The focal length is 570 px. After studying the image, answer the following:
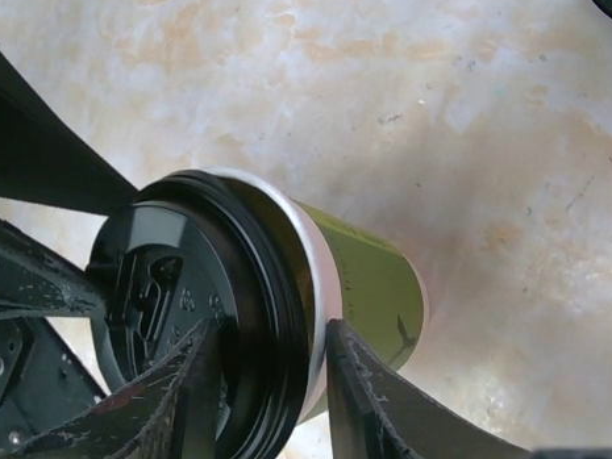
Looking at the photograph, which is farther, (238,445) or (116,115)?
(116,115)

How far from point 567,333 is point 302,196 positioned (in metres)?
0.14

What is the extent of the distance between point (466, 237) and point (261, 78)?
0.14m

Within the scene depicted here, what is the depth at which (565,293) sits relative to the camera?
0.21 m

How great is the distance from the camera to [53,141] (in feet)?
0.62

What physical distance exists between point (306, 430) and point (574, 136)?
0.576ft

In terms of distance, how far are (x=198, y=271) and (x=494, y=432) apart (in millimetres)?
143

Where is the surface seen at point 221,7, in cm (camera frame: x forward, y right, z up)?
(32.9, -4.9, 12.7)

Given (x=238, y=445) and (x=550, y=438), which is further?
(x=550, y=438)

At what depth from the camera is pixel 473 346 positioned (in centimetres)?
23.2

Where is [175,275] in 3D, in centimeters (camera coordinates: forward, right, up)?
(16.3, -3.8, -1.3)

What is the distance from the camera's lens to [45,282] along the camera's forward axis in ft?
0.54

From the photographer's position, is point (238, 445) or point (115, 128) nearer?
point (238, 445)

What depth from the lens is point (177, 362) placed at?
109 millimetres

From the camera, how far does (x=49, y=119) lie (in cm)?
18.8

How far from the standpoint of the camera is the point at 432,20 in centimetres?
25.6

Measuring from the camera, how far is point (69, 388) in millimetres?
374

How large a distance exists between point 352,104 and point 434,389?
136 millimetres

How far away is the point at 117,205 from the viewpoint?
20.8cm

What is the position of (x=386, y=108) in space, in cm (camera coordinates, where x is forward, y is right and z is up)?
(26.4, 3.6, 5.5)

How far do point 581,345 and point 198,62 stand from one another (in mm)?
250

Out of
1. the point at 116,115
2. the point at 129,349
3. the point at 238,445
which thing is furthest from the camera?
the point at 116,115

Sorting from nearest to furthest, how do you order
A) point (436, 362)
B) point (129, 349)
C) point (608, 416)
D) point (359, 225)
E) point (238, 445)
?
1. point (238, 445)
2. point (129, 349)
3. point (608, 416)
4. point (436, 362)
5. point (359, 225)
